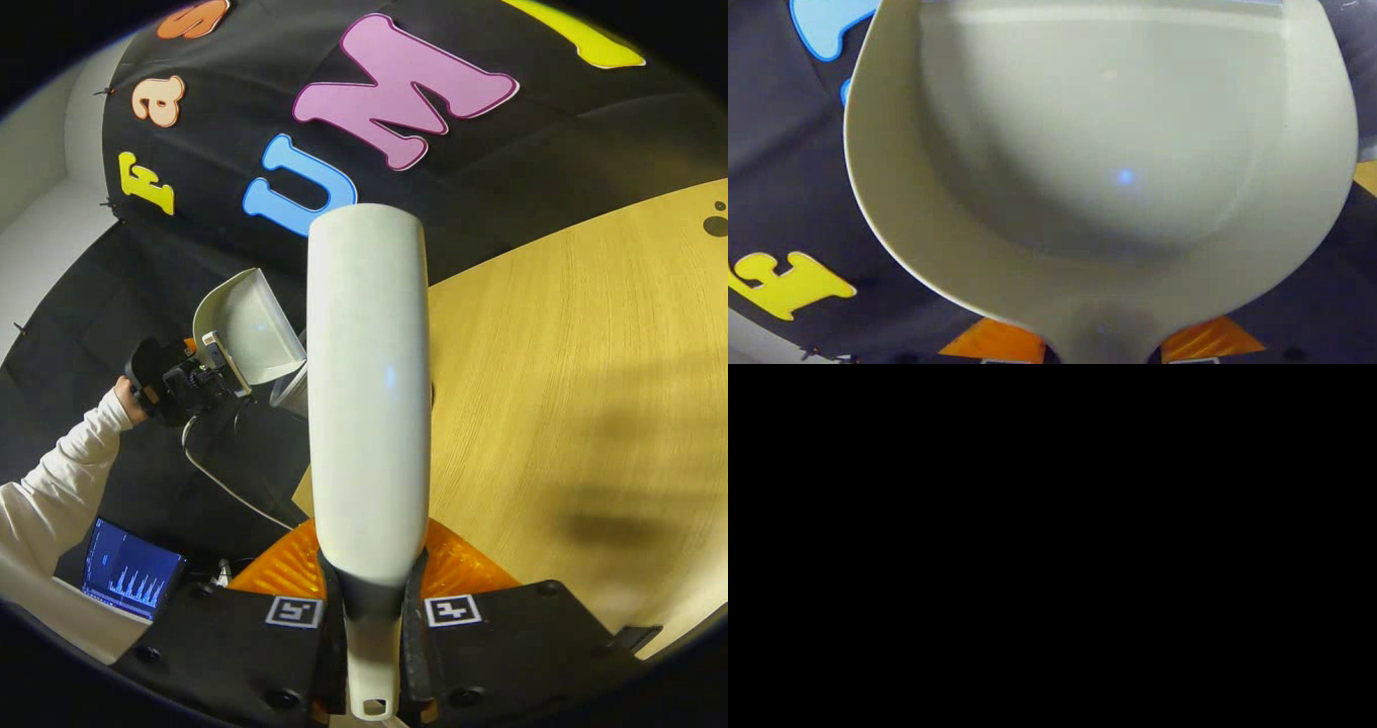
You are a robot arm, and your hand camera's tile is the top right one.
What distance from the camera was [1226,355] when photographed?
89 millimetres

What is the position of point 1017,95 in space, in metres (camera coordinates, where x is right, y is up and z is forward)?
(-0.017, 0.045, 0.164)

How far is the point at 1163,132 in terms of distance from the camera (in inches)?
6.20

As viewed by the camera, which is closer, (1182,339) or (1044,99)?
(1182,339)

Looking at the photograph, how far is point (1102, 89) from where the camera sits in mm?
157

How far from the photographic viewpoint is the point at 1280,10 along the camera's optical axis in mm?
134

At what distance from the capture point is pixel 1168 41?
5.84 inches

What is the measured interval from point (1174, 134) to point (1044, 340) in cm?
11.2

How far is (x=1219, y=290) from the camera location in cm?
12.4

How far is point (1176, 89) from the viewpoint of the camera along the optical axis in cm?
15.3

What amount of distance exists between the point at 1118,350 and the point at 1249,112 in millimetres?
129

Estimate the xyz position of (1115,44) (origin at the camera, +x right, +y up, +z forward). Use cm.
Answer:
(2.7, 7.0, 15.2)

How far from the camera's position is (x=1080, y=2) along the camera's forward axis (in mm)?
148

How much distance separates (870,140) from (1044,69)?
86 mm

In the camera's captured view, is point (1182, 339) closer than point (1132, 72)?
Yes

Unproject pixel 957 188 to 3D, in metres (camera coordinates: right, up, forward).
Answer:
(-0.046, -0.004, 0.173)

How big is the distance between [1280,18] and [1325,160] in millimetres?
82

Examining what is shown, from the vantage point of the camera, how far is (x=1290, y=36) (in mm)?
137

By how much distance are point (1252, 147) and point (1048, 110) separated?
0.097 metres

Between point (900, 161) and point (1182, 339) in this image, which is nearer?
point (1182, 339)

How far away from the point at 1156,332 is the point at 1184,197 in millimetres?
73
